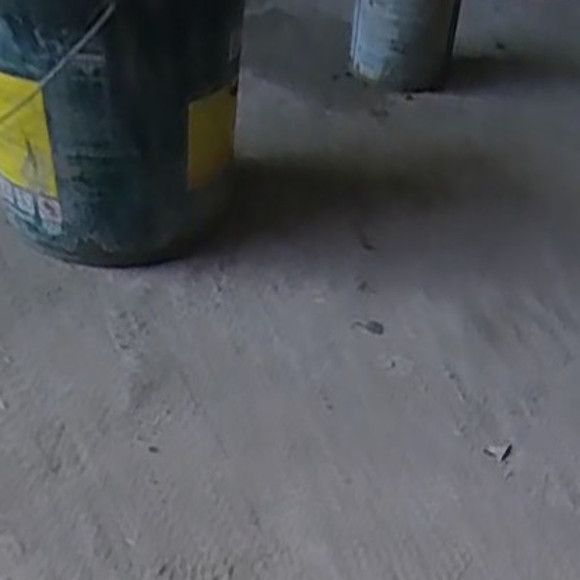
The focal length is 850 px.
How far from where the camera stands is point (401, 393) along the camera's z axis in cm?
79.6

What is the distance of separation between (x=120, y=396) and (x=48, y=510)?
130 mm

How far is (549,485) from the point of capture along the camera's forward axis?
717mm

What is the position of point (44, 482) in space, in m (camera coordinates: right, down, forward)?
(-0.197, 0.155, 0.682)

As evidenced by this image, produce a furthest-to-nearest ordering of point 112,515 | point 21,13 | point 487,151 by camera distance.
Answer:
point 487,151 → point 21,13 → point 112,515

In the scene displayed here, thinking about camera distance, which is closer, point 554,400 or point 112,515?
point 112,515

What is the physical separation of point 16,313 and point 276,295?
257 millimetres

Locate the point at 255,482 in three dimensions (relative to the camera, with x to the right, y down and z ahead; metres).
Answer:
(-0.029, 0.160, 0.699)

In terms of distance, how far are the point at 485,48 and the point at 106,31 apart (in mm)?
946

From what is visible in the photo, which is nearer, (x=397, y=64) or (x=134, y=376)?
(x=134, y=376)

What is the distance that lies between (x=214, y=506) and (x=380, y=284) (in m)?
0.341

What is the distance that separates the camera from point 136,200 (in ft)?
2.838

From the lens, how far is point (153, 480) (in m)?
0.692

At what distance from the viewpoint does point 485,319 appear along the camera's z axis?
2.906ft

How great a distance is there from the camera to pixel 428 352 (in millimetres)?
831

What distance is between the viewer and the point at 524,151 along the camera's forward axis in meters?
1.243

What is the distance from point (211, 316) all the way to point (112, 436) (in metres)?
0.180

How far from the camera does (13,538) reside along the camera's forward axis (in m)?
0.641

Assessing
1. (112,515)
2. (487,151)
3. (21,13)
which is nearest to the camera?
(112,515)

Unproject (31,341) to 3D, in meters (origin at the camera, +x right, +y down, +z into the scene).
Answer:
(-0.239, 0.048, 0.795)

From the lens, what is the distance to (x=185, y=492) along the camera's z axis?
685mm

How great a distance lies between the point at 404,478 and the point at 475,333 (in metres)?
0.211
